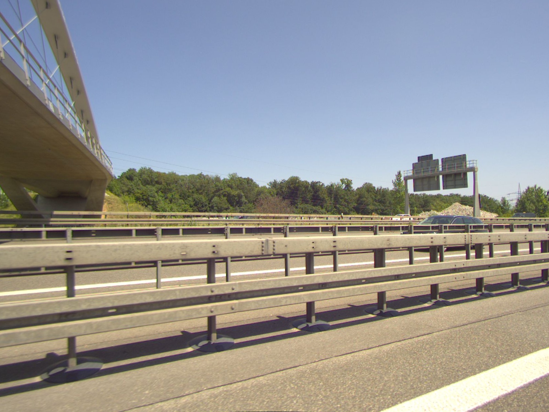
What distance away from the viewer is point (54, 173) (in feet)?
118

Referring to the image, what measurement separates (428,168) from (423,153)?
2730mm

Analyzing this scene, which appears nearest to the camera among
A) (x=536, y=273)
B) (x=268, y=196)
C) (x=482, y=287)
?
(x=482, y=287)

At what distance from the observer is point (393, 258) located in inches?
438

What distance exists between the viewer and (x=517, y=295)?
6222 millimetres

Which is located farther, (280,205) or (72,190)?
(72,190)

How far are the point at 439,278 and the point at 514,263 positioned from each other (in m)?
2.37

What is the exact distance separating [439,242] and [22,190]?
45.6m

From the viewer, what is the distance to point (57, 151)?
24.1 meters

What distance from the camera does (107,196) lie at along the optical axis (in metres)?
56.8

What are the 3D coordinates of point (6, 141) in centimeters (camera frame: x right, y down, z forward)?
(-1689, -388, 2122)

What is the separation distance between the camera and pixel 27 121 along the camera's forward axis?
52.7ft

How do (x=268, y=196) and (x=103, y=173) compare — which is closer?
(x=268, y=196)

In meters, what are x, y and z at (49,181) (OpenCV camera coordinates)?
(-29.68, -3.06, 44.39)

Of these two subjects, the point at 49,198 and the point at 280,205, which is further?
the point at 49,198

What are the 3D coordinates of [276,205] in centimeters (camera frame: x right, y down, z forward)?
(18, -2, 3037)

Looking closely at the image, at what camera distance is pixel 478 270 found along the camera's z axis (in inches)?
226

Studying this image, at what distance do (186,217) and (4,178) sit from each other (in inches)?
1047

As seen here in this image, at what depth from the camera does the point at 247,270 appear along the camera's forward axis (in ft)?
27.4

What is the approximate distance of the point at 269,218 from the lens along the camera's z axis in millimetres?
26014

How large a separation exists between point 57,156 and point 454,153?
167 ft

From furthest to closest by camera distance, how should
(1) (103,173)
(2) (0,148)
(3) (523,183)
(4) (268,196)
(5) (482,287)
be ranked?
(3) (523,183) → (1) (103,173) → (4) (268,196) → (2) (0,148) → (5) (482,287)

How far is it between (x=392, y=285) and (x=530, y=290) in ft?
12.7
